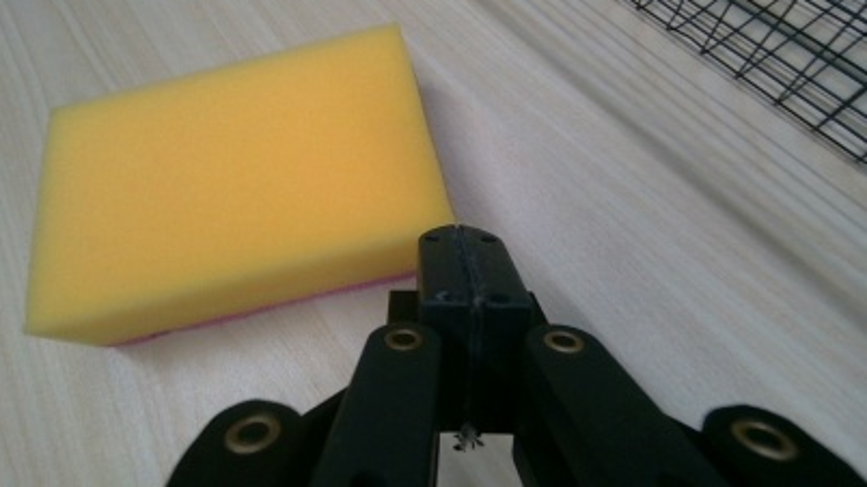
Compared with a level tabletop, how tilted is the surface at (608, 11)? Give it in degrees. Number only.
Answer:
0
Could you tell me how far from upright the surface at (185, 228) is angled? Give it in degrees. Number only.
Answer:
89
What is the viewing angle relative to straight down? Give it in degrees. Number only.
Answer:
21
